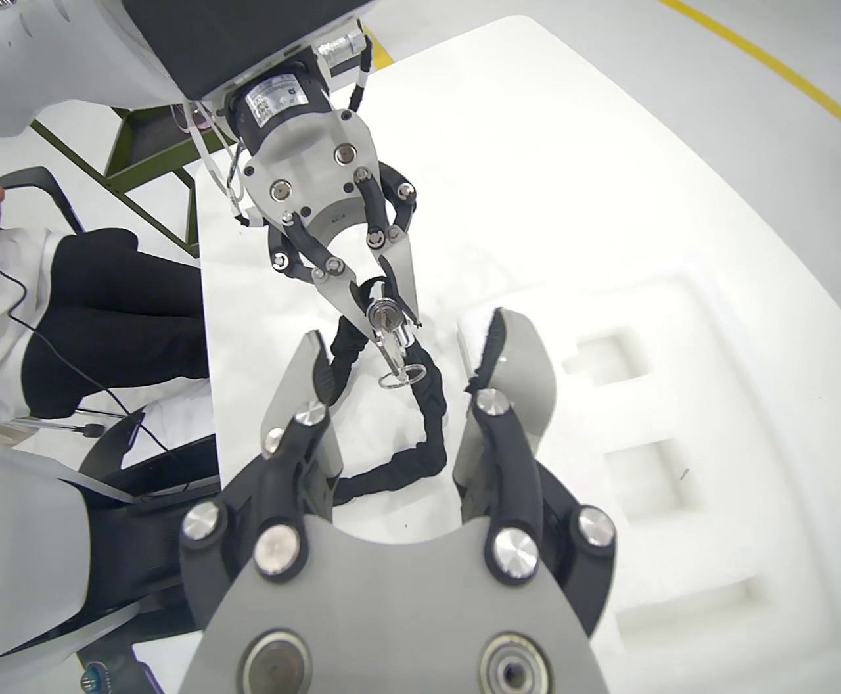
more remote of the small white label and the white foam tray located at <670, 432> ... white foam tray
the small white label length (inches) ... 1
